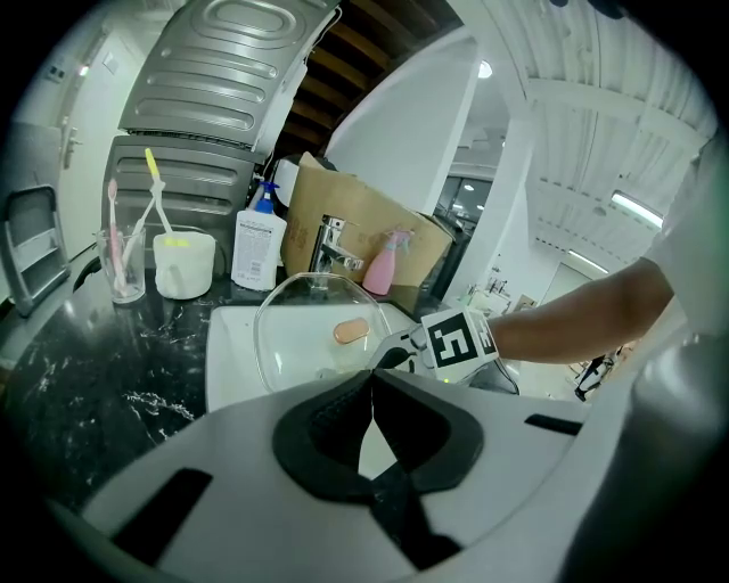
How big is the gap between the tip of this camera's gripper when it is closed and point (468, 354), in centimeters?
11.3

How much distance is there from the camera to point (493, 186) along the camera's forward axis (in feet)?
4.051

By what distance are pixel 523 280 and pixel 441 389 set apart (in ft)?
18.919

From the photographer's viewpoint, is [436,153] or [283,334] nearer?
[283,334]

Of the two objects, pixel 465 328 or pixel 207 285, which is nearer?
pixel 465 328

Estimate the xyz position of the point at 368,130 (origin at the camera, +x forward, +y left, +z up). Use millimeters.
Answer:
(1253, -17, 1451)

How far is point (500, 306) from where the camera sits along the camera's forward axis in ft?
5.982

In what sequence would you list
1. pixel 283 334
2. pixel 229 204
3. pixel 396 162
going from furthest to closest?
1. pixel 396 162
2. pixel 229 204
3. pixel 283 334

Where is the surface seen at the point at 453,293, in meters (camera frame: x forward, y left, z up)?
(1.551, -0.839, -0.051)

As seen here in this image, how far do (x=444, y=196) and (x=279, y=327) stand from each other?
6946mm

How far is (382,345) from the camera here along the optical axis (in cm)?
27.4

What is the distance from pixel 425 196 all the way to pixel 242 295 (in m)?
0.969

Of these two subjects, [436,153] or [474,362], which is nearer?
[474,362]

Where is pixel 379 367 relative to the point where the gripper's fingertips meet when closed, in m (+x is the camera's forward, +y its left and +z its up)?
(0.153, -0.013, -0.075)

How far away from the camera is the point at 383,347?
0.889ft

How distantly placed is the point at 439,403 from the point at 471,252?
1705 mm

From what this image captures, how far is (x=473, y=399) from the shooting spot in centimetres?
6.1

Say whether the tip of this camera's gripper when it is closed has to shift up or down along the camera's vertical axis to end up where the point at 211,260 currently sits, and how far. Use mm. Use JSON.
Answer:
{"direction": "up", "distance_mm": 100}

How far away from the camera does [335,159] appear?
5.465ft

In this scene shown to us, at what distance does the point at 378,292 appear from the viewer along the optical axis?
52.1 centimetres

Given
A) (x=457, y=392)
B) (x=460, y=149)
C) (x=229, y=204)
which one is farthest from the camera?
(x=460, y=149)

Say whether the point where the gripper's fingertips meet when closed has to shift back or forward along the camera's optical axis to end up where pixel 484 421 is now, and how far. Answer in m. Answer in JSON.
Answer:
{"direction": "back", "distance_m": 0.064}

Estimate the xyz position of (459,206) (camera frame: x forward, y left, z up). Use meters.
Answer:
(5.139, -3.169, 2.779)

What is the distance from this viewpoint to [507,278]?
4218mm

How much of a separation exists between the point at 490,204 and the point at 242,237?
181.9 centimetres

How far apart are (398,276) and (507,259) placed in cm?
538.4

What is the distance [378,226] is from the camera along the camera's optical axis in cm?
47.3
